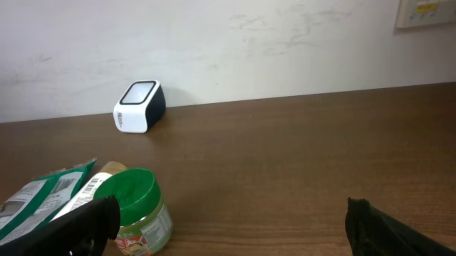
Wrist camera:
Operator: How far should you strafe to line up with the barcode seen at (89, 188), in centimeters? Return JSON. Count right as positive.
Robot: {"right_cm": -19.0}
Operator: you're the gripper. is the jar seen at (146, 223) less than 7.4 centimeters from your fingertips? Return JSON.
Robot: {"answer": false}
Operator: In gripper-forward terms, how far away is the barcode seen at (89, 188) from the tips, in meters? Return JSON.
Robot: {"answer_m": 0.181}
